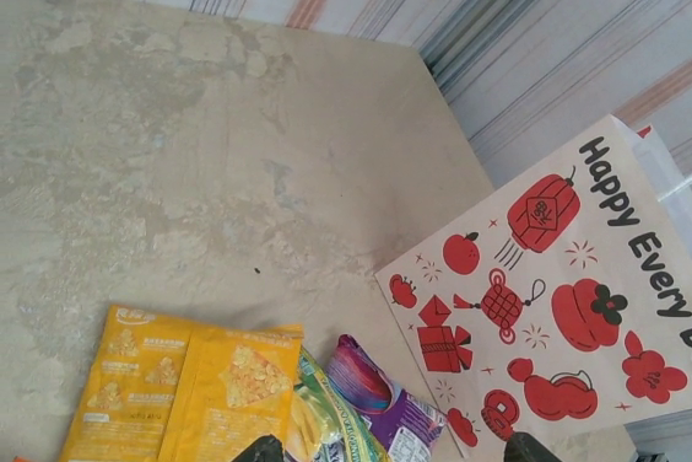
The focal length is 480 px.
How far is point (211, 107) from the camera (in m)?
0.459
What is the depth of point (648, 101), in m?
0.633
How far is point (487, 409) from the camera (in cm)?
44.4
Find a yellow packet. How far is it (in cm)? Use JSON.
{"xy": [115, 435], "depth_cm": 28.0}
